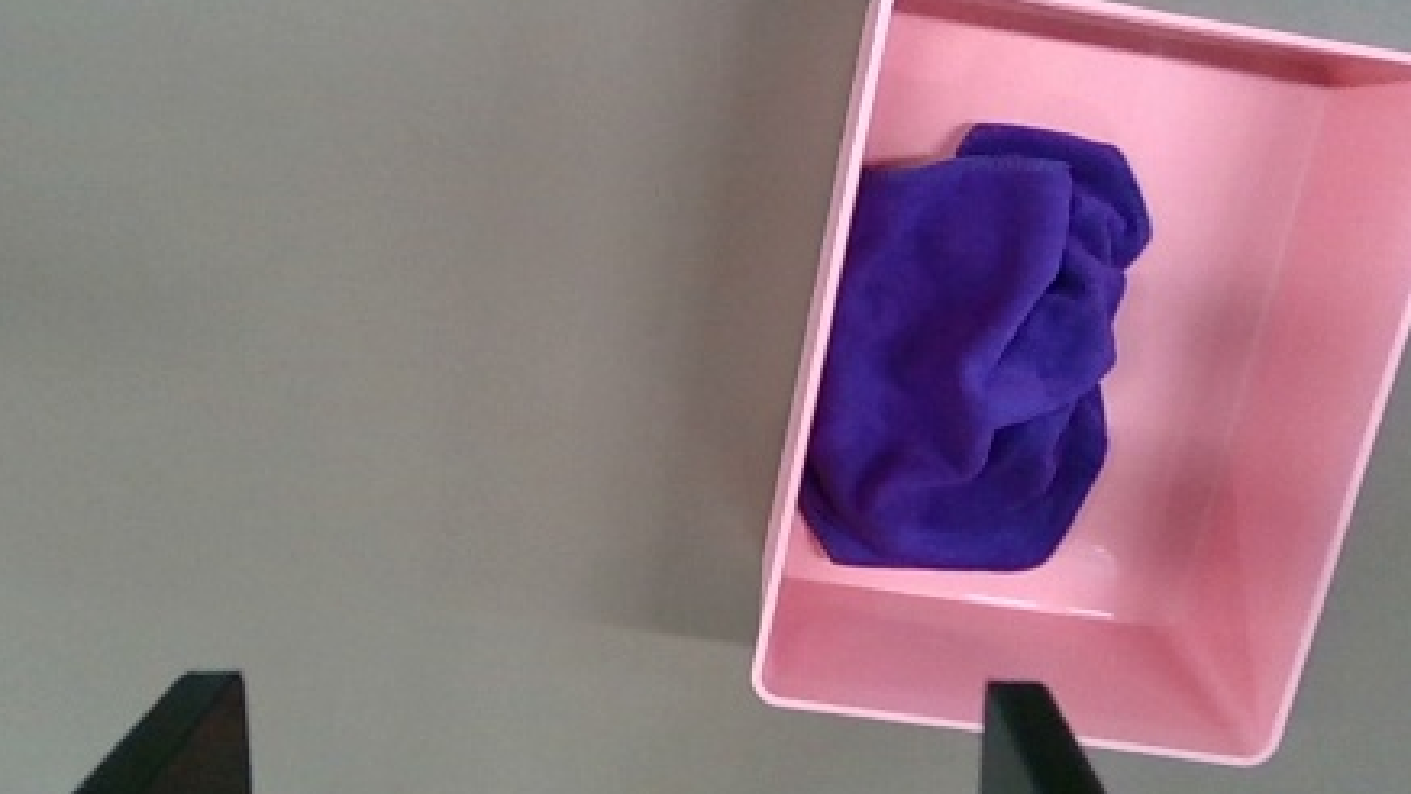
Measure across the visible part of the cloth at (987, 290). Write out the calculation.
Real span ≈ 22.7 cm
Edge pixels: (935, 566), (1019, 126)
Span in pixels = √((1019 - 935)² + (566 - 126)²) = 448 px
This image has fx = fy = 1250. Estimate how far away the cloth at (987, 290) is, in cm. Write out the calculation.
Depth = focal length · real span / span in pixels = 1250 · 22.7 / 448 = 63.3 cm
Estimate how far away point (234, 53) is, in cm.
57.1
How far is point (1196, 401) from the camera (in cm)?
62.7
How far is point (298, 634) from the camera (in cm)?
64.8
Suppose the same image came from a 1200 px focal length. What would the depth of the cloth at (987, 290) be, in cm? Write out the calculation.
Depth = focal length · real span / span in pixels = 1200 · 22.7 / 448 = 60.8 cm
